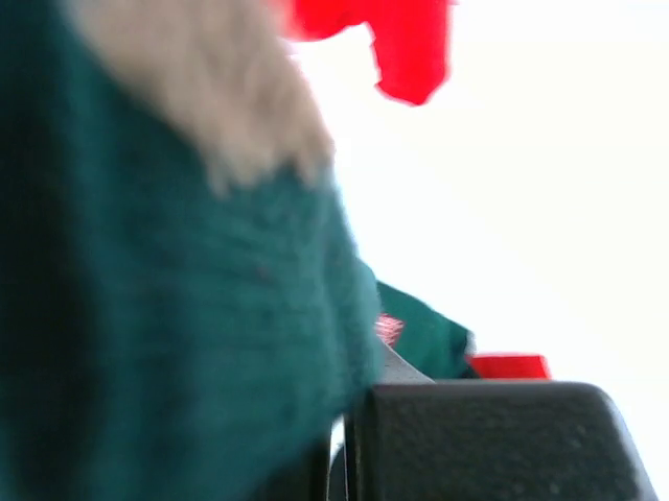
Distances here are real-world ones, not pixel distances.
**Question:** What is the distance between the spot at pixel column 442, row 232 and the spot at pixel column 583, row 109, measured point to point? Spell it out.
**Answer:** Ten inches

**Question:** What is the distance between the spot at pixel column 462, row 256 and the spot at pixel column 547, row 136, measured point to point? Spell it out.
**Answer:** Seven inches

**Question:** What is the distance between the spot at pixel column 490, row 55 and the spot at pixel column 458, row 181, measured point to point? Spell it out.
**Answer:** Eight inches

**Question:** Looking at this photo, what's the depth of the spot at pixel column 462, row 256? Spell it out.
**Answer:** Sixteen inches

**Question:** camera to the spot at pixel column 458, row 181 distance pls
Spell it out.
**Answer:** Seventeen inches

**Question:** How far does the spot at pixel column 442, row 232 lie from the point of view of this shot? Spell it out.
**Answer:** Sixteen inches

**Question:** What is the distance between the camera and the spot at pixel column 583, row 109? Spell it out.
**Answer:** Nineteen inches

